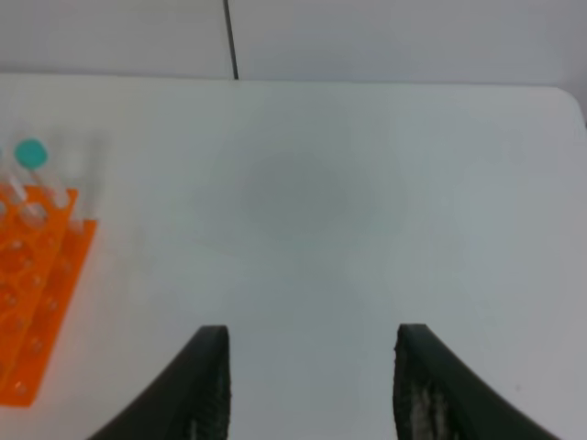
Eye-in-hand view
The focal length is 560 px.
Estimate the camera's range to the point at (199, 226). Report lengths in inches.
Roughly 19.2 in
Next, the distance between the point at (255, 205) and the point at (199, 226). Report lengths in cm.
Roughly 5.3 cm
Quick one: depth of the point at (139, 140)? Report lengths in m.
Roughly 0.534 m
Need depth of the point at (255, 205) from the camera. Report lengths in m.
Roughly 0.502 m
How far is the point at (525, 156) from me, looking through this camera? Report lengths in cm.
Roughly 54.1 cm
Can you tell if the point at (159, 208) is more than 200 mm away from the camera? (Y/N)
Y
